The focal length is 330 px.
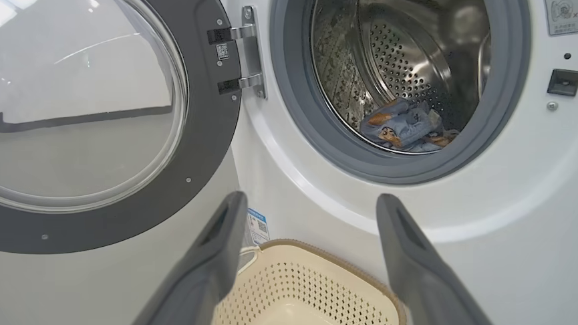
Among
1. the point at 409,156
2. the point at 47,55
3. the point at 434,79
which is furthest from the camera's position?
the point at 434,79

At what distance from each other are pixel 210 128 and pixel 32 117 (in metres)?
0.21

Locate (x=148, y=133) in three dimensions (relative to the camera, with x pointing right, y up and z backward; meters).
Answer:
(-0.187, 0.039, -0.443)

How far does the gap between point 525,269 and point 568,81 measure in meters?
0.20

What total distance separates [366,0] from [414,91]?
0.21 metres

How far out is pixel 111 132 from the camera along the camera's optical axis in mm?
415

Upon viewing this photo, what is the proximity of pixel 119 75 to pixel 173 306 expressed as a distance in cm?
40.1

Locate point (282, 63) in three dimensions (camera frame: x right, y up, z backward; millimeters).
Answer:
(-7, 145, -471)

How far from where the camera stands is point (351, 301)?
0.53 meters

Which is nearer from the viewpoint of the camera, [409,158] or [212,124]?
[409,158]

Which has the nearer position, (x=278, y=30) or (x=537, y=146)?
(x=537, y=146)

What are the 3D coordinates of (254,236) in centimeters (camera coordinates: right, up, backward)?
(-7.3, -16.4, -73.5)

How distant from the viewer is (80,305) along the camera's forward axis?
0.64 m

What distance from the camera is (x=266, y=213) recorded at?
0.65 meters

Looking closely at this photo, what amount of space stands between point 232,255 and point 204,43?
1.372 ft

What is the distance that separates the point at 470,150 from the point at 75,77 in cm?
44.7

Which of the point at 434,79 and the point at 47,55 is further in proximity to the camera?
the point at 434,79

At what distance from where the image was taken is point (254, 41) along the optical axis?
0.48 meters

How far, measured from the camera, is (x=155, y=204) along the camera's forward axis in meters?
0.49

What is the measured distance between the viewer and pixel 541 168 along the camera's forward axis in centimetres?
29.6

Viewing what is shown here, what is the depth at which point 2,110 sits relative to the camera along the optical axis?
35.1 centimetres

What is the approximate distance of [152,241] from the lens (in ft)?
2.52

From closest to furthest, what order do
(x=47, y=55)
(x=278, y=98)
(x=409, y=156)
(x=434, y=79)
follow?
(x=47, y=55), (x=409, y=156), (x=278, y=98), (x=434, y=79)
